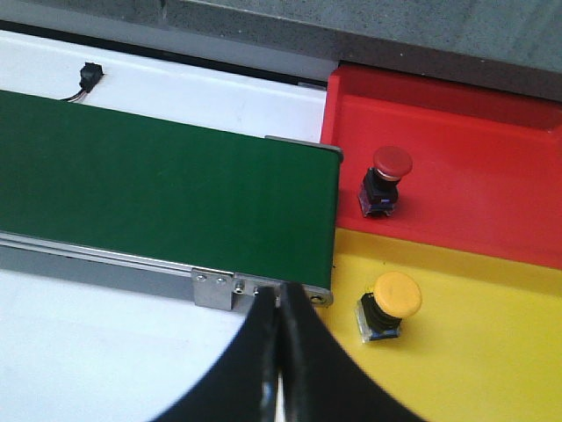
**Judging by the image, how wide do you think the red button at (391, 160) is?**
Approximately 0.037 metres

**Tell me the distance from the viewpoint to the yellow button at (397, 294).**
Approximately 0.334 metres

**camera to the red button at (391, 160) distance pls**
Approximately 0.411 metres

**What is the depth value of the red tray at (480, 192)?**
Approximately 0.499 metres

